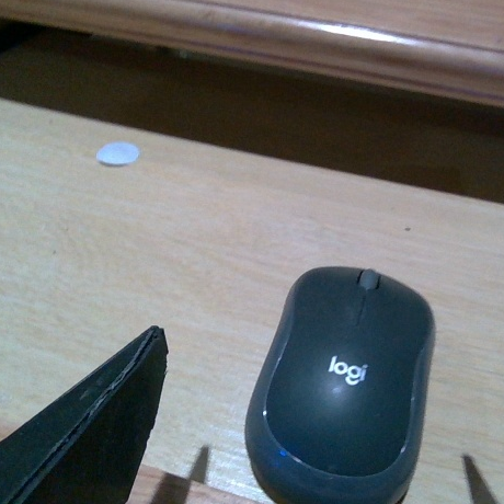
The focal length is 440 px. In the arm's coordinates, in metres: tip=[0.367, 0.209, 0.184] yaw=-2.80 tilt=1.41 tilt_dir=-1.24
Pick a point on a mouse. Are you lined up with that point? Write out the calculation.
Mouse: pixel (343, 385)
Spot straight below the gripper: (323, 429)
Offset right in the picture ≈ 0.005 m
Offset up in the picture ≈ 0.012 m
Picture right, in the arm's axes = (cos(yaw), sin(yaw)) = (cos(-2.80), sin(-2.80)) = (-0.942, -0.335)
Picture up, in the arm's axes = (-sin(yaw), cos(yaw)) = (0.335, -0.942)
Move = offset right × picture right + offset up × picture up = 0.005 × (-0.942, -0.335) + 0.012 × (0.335, -0.942) = (-0.001, -0.013) m
Goal = tip + move = (0.367, 0.209) + (-0.001, -0.013) = (0.366, 0.196) m
Length of the move = √((-0.001)² + (-0.013)²) = 0.013 m
Lined up (within 0.02 m)? 0.013 < 0.02, so yes
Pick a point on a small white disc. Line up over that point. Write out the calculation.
Small white disc: pixel (119, 155)
Spot straight below the gripper: (323, 429)
Offset right in the picture ≈ -0.118 m
Offset up in the picture ≈ 0.175 m
Picture right, in the arm's axes = (cos(yaw), sin(yaw)) = (cos(-2.80), sin(-2.80)) = (-0.942, -0.335)
Picture up, in the arm's axes = (-sin(yaw), cos(yaw)) = (0.335, -0.942)
Move = offset right × picture right + offset up × picture up = -0.118 × (-0.942, -0.335) + 0.175 × (0.335, -0.942) = (0.170, -0.125) m
Goal = tip + move = (0.367, 0.209) + (0.170, -0.125) = (0.537, 0.084) m
Length of the move = √(0.170² + (-0.125)²) = 0.211 m
Lined up already (within 0.02 m)? 0.211 ≥ 0.02, so no
